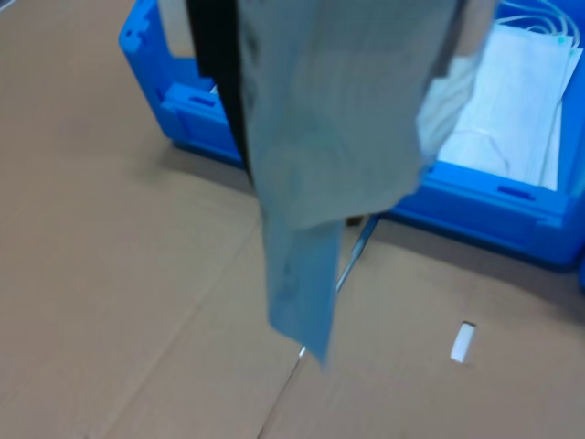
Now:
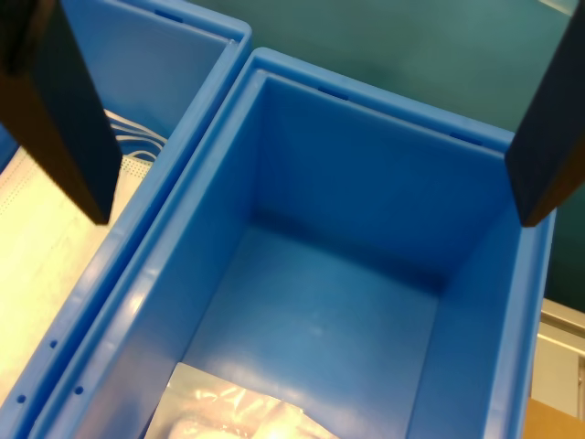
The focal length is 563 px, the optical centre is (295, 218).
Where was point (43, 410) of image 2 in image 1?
out of view
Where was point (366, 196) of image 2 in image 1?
out of view
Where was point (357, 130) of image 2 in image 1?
out of view
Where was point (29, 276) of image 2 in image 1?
[488, 113]
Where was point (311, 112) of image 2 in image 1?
out of view
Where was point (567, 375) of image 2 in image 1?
out of view
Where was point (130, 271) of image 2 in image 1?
out of view
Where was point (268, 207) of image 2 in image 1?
out of view
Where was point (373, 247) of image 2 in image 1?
out of view
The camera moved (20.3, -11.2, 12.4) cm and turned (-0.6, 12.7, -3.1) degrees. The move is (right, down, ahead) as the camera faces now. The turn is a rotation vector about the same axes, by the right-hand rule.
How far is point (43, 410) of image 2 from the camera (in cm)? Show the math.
In image 1: out of view, so can't triangulate
Depth ≈ 19.2 cm
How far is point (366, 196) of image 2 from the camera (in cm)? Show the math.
In image 1: out of view, so can't triangulate
Depth ≈ 32.9 cm
